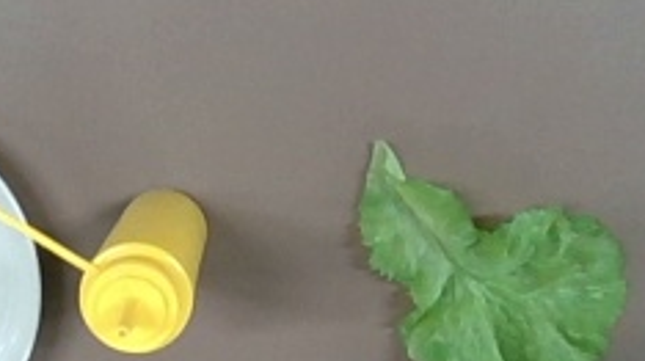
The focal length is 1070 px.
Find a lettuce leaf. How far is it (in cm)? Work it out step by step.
Pixel: (519, 298)
Opposite edges: (368, 250), (609, 337)
Size in the image = sqrt((609 - 368)^2 + (337 - 250)^2) = 256 px
Physical size: about 14.0 cm
Depth = focal length * physical size / size in the image = 1070 * 14.0 / 256 = 58.5 cm
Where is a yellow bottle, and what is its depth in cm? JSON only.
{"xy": [139, 285], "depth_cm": 43.3}
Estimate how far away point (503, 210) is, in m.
0.578
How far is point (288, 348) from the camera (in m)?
0.590
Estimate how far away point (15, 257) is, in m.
0.575
